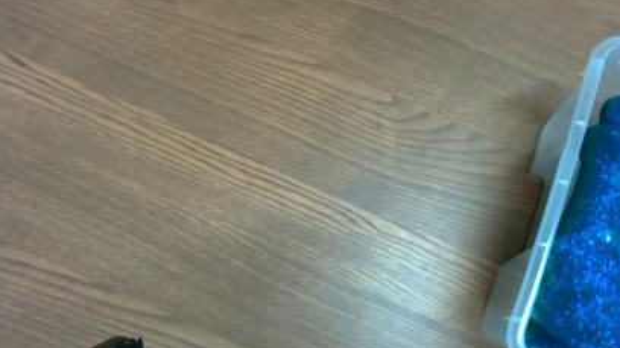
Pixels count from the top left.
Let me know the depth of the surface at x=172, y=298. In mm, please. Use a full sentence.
The surface at x=172, y=298 is at a depth of 467 mm.

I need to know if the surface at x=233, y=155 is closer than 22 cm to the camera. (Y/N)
N.

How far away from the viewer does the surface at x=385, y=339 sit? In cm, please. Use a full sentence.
The distance from the camera to the surface at x=385, y=339 is 44.6 cm.

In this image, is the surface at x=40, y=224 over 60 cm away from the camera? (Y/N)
N.

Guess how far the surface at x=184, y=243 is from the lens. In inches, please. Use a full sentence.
The distance from the camera to the surface at x=184, y=243 is 18.8 in.

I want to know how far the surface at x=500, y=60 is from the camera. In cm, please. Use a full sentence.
Along the camera's viewing axis, the surface at x=500, y=60 is 51.3 cm out.

